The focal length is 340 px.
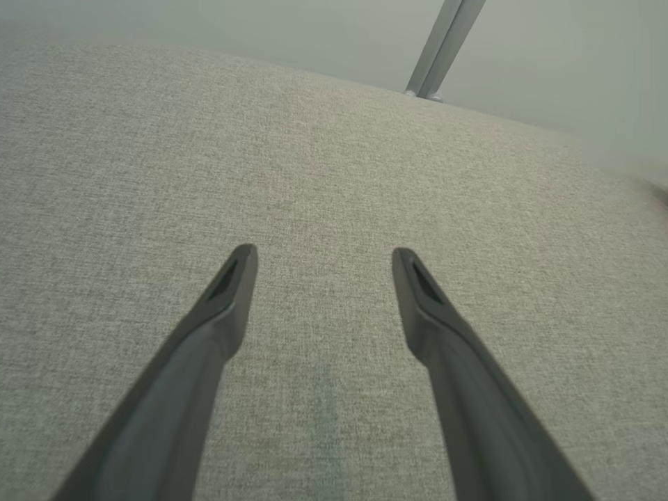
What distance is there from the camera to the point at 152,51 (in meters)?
0.258

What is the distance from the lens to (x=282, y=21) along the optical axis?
497mm

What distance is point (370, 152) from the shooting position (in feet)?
0.806

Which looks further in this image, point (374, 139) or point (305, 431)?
point (374, 139)

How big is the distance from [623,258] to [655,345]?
0.069 meters

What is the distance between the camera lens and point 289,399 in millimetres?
135

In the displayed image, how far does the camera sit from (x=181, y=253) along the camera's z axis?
0.157m

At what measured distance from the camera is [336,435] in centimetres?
13.4

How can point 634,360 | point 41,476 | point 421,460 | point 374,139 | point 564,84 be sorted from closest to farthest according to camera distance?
point 41,476 → point 421,460 → point 634,360 → point 374,139 → point 564,84

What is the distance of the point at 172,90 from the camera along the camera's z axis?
232mm

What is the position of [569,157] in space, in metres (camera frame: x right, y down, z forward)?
(0.226, -0.089, 0.333)

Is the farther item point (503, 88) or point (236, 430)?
point (503, 88)

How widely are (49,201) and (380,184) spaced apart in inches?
7.22

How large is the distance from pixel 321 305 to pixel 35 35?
301 mm

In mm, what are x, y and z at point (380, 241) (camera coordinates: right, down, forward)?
(26, -5, 195)

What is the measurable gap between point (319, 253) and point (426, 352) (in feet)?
0.325

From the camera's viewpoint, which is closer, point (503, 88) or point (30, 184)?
point (30, 184)

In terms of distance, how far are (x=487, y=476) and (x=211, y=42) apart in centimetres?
60.5

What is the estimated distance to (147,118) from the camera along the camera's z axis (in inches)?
8.14

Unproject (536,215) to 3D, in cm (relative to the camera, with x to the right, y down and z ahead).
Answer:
(14.6, -2.5, 25.3)

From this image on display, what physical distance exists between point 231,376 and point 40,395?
0.066m

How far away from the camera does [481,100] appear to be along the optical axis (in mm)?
680

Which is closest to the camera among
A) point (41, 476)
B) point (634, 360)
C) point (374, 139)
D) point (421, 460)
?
point (41, 476)
